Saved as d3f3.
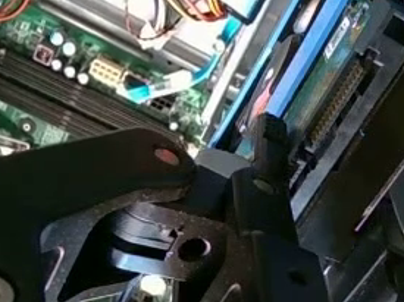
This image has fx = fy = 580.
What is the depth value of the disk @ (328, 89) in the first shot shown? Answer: Approximately 146mm.
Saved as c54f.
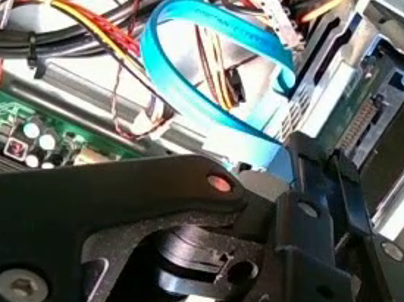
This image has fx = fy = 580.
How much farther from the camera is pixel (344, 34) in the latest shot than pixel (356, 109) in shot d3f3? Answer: 61mm.
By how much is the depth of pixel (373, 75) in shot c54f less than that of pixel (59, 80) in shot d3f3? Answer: 241mm.
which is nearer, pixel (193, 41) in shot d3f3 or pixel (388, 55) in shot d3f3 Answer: Pixel (388, 55) in shot d3f3.
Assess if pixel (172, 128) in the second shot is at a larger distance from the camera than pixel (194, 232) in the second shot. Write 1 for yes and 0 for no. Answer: 1
